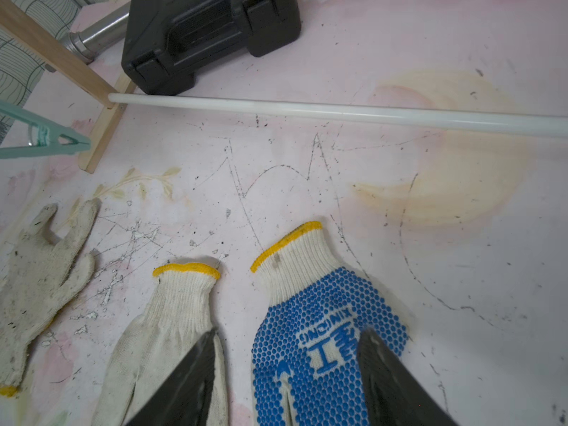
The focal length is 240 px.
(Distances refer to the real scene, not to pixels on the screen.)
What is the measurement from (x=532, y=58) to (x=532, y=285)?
183 mm

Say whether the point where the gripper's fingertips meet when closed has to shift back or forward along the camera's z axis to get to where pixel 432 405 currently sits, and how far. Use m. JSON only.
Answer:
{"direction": "back", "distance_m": 0.035}

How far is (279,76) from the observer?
29.4 centimetres

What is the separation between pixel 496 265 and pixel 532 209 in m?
0.048

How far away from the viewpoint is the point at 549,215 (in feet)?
0.561

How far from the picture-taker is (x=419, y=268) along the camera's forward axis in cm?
18.9

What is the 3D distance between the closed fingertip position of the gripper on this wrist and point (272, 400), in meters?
0.121

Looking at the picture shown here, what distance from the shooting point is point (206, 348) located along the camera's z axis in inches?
3.38

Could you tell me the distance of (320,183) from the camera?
236mm

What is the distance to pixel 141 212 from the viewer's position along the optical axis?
30.3cm

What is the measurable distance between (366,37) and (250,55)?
150 mm

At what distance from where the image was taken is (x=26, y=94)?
537 mm

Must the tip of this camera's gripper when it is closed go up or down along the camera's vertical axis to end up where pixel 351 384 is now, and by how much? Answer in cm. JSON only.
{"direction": "down", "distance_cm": 6.1}

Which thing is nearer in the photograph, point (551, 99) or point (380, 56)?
point (551, 99)

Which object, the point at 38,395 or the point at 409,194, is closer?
the point at 409,194

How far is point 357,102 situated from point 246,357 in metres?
0.256

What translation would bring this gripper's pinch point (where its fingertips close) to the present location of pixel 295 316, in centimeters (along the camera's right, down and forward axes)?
(0.9, 3.2, 10.6)

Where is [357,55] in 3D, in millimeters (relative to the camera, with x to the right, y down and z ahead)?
(83, -165, 265)

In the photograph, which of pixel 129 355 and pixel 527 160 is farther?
pixel 129 355

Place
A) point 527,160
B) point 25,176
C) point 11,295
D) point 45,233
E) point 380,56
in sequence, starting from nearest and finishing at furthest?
point 527,160
point 380,56
point 11,295
point 45,233
point 25,176

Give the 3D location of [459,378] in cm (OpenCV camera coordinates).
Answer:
(11.8, 10.4, 16.3)

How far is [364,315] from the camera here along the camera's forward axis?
0.606 feet

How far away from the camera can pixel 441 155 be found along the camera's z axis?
0.207 meters

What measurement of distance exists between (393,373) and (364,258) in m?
0.139

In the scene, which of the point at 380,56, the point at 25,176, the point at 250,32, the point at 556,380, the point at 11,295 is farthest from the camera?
the point at 25,176

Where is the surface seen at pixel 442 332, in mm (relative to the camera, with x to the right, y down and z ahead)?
(114, 80, 173)

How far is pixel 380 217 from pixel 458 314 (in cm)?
8.5
